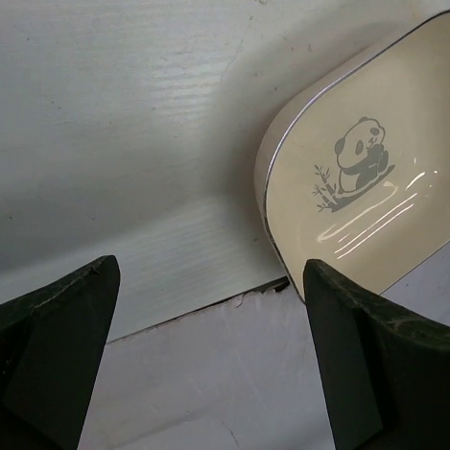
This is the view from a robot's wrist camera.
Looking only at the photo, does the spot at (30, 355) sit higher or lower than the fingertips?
Lower
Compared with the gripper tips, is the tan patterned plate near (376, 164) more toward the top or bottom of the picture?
Top
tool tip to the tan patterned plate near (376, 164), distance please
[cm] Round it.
Approx. 14 centimeters
